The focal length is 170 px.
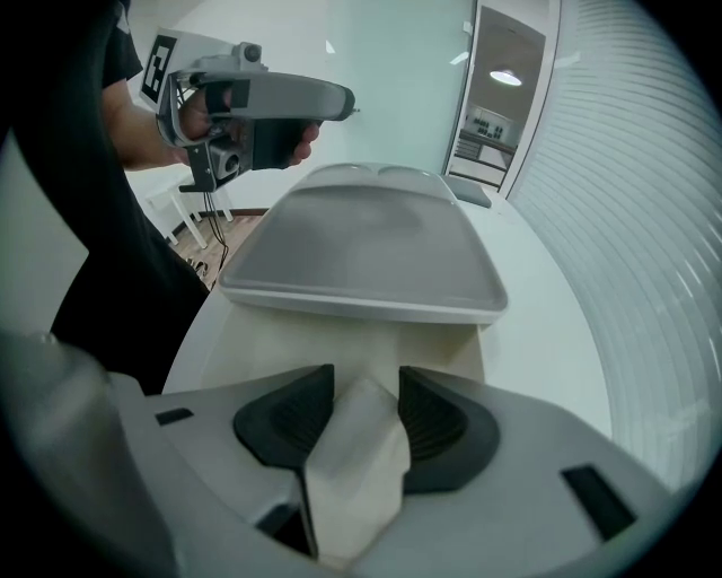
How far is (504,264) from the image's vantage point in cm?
21.9

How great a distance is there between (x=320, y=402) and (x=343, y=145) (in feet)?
4.876

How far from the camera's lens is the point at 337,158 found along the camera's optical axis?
1.152 metres

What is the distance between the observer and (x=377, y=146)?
104.0cm

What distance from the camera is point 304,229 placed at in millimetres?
140

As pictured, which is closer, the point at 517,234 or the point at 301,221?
the point at 301,221

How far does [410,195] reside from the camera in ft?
0.601

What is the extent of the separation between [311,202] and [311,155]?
142.1 centimetres

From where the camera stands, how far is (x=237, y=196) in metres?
1.471

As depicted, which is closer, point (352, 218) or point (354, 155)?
point (352, 218)

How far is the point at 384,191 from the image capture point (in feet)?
0.612

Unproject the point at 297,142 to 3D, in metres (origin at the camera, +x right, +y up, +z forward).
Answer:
(-0.062, 0.130, 0.123)

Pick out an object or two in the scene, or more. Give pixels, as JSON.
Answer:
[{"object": "tray", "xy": [362, 243]}, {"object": "box floor", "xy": [283, 338]}]

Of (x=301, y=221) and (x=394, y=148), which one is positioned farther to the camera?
(x=394, y=148)

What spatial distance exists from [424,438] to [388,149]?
1.456 metres

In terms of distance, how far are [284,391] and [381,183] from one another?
23.2 cm

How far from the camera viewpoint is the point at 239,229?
4.947 feet

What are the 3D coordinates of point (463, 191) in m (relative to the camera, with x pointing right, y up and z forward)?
(0.250, 0.237, 0.367)
